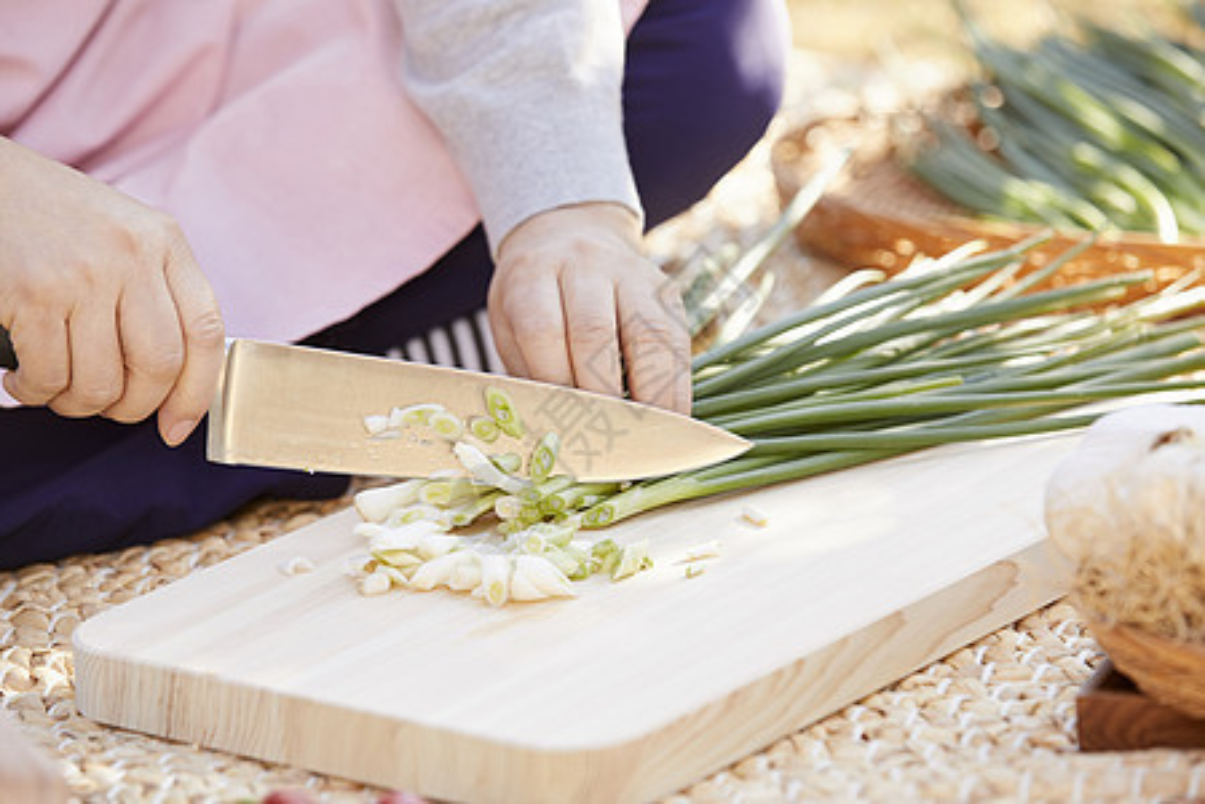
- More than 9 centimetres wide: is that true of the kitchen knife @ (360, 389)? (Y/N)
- N
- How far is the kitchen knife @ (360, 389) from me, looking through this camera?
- 94.3 centimetres
